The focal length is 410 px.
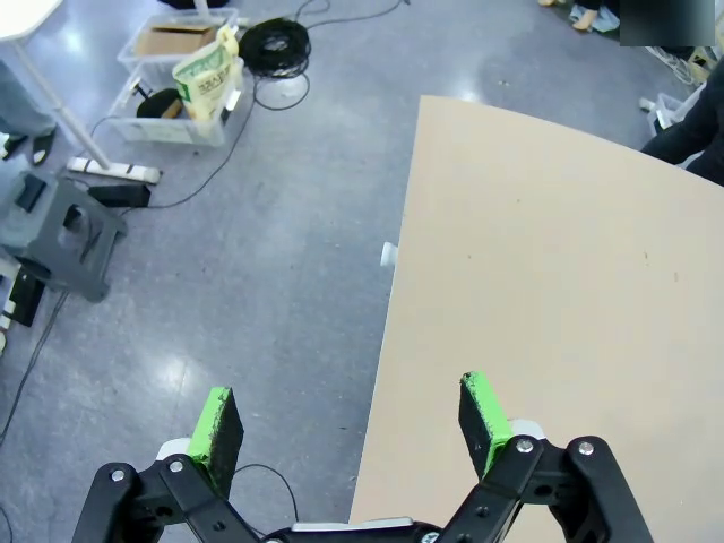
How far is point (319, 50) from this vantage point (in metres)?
1.737

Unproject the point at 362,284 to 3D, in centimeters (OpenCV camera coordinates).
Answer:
(0.4, 2.3, 136.7)

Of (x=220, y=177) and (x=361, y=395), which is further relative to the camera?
(x=220, y=177)

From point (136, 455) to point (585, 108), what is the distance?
2.328m

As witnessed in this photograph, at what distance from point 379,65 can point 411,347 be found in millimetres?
1650

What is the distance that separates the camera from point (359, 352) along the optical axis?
4.256ft

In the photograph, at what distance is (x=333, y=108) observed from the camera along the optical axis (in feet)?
5.288

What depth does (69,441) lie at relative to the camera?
1195 millimetres

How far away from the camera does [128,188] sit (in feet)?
4.868

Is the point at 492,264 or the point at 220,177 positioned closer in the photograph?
the point at 492,264

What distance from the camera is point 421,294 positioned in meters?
0.420

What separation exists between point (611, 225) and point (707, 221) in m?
0.206

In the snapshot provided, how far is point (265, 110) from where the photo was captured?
1.623 metres

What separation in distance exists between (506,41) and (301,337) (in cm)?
170.5

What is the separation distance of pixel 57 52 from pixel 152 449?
2.624 meters

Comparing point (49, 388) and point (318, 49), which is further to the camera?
point (318, 49)

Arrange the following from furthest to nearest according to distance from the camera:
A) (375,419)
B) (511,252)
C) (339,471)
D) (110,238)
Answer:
(110,238) → (339,471) → (511,252) → (375,419)

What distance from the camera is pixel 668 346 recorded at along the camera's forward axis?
0.403m

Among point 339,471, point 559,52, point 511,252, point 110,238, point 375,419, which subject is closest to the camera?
point 375,419

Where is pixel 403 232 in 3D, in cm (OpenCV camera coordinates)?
(4.5, -4.9, 44.2)

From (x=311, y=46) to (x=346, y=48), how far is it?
171 millimetres

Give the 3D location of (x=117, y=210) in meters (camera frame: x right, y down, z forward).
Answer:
(-1.021, -0.278, 1.493)

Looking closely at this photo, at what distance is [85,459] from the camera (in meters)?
1.175
